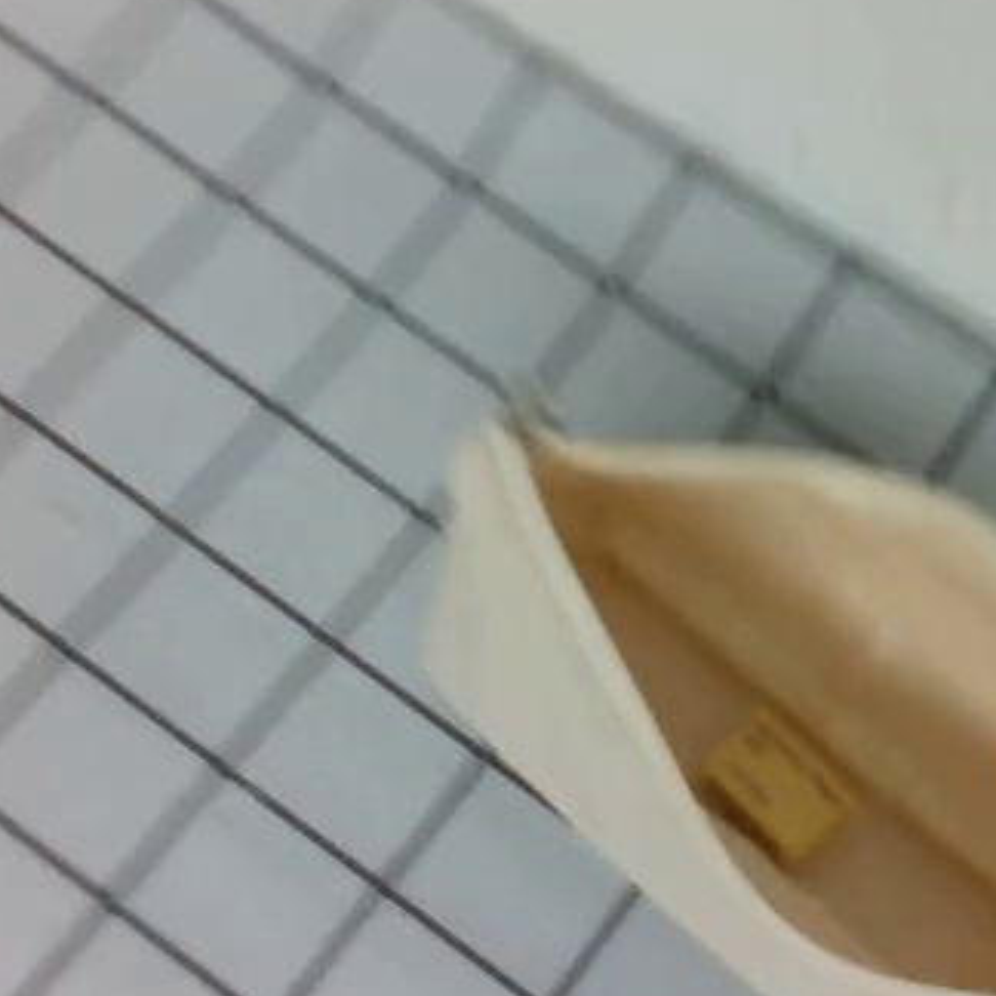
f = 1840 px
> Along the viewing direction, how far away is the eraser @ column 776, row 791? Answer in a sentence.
Relative to the camera, the eraser @ column 776, row 791 sits at a depth of 45.8 centimeters.
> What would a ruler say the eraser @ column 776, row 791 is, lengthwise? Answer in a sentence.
Measured end to end, the eraser @ column 776, row 791 is approximately 3.5 centimeters.
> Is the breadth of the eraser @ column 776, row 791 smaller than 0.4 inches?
Nope
